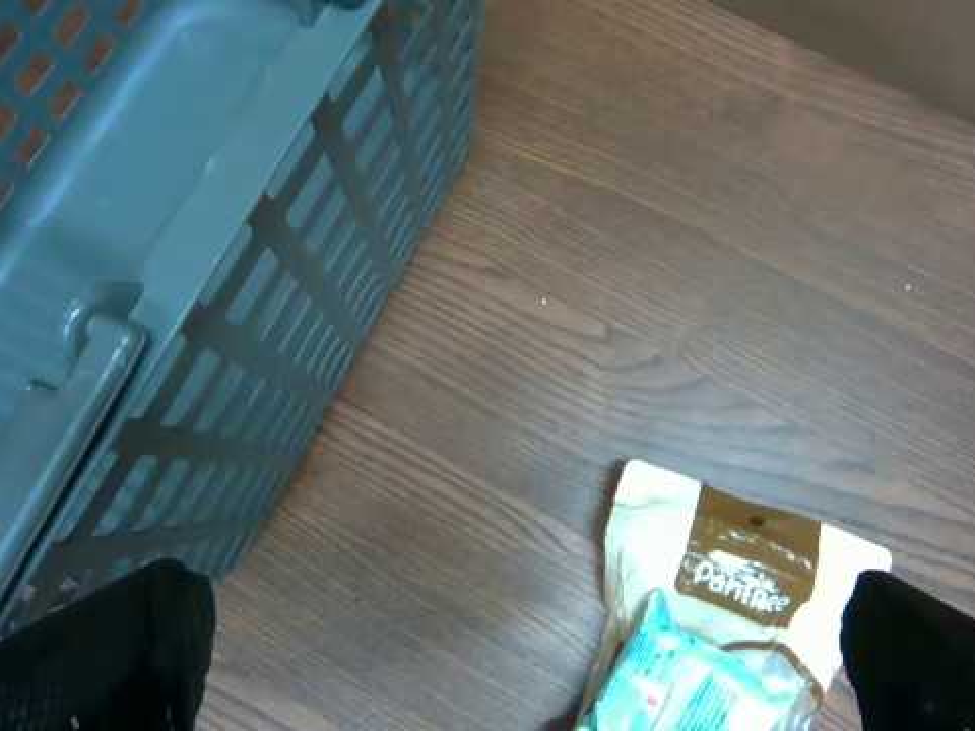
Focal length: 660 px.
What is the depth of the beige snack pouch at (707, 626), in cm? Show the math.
Physical size ≈ 12.8 cm
Endpoints: (605, 593), (835, 669)
Apparent size = √((835 - 605)² + (669 - 593)²) = 242 px
Depth = focal length · physical size / apparent size = 660 · 12.8 / 242 = 34.9 cm
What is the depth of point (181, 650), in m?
0.092
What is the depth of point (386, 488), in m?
0.401
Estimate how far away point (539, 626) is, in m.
0.386
